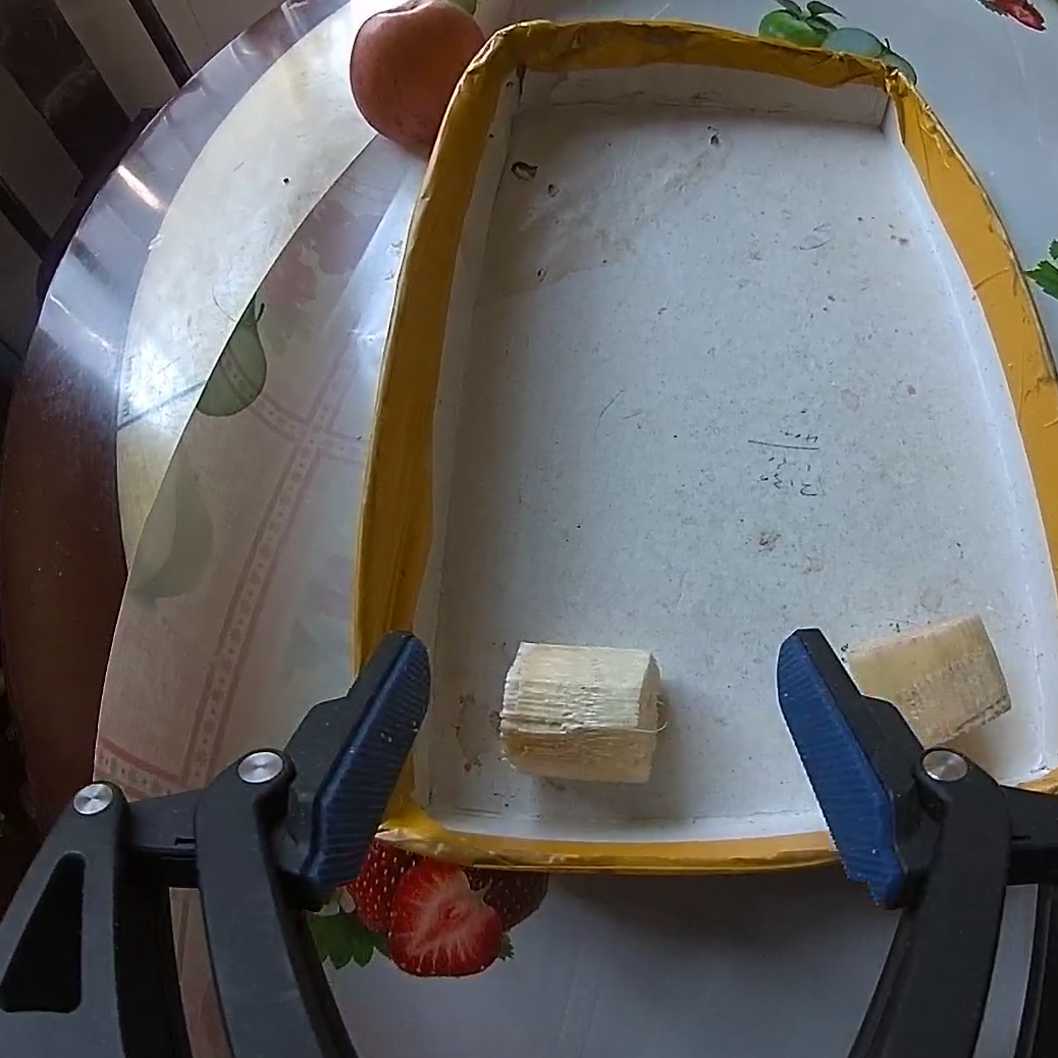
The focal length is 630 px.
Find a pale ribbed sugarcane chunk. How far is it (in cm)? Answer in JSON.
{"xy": [579, 706], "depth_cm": 12.8}
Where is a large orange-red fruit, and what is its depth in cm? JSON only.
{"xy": [409, 58], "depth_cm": 21.7}
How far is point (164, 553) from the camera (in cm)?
13.5
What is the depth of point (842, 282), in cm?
21.1
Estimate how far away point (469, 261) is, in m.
0.204
